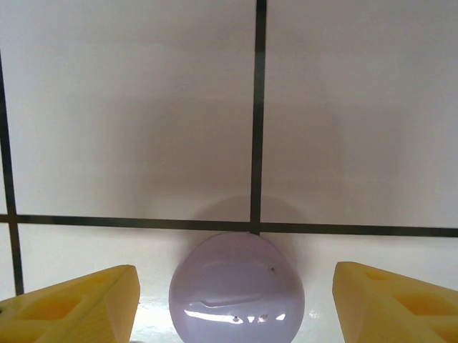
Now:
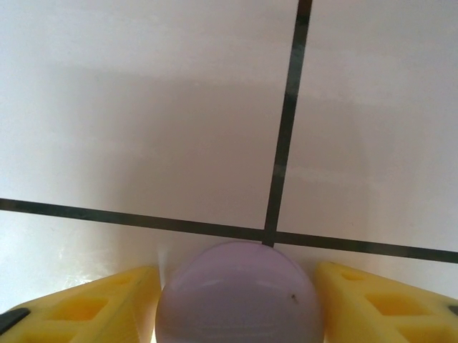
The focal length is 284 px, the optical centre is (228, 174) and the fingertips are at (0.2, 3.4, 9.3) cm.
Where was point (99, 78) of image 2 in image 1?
[105, 109]
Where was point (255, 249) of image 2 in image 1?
[242, 237]
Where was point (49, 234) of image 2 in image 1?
[80, 241]
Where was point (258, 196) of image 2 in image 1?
[242, 195]
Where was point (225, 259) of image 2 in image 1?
[217, 244]
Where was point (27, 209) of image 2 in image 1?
[62, 222]
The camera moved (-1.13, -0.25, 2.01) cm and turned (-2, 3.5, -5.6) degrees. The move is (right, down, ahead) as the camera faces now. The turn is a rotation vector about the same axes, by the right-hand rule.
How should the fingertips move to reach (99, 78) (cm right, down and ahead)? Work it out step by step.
Same point in image 1: (105, 109)
Lens distortion: small
Corrected for the turn = (105, 109) rotated by (2, -3.5, 5.6) degrees = (90, 83)
Shift in x = 90 − 99 = -9 px, too small to triangulate
Depth ≈ 8.1 cm
Right of the camera = (x − centre x) × depth ÷ focal length = (99 − 228) × 8.1 ÷ 284 = -3.7 cm
Down from the camera = (y − centre y) × depth ÷ focal length = (78 − 174) × 8.1 ÷ 284 = -2.7 cm
From the fingertips = (right, down, depth) − fingertips = (-3.7, -2.7, 8.1) − (0.2, 3.4, 9.3) = (-3.9, -6.1, -1.2) cm
Between the fingers? no
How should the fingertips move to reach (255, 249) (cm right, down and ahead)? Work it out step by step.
Same point in image 1: (242, 237)
Lens distortion: small
Corrected for the turn = (242, 237) rotated by (2, -3.5, 5.6) degrees = (219, 227)
Shift in x = 219 − 255 = -36 px
Pixels from centre = 219 − 228 = -9 px
Depth = (focal length × move right − pixels from centre × move ahead) ÷ shift = (284 × (-1.13) − (-9) × 2.01) ÷ (-36) = (-320.92 − (-18.09)) ÷ (-36) = -302.83 ÷ (-36) = 8.4 cm
Right of the camera = (x − centre x) × depth ÷ focal length = (255 − 228) × 8.4 ÷ 284 = 0.8 cm
Down from the camera = (y − centre y) × depth ÷ focal length = (249 − 174) × 8.4 ÷ 284 = 2.2 cm
From the fingertips = (right, down, depth) − fingertips = (0.8, 2.2, 8.4) − (0.2, 3.4, 9.3) = (0.6, -1.2, -0.9) cm
Between the fingers? maybe
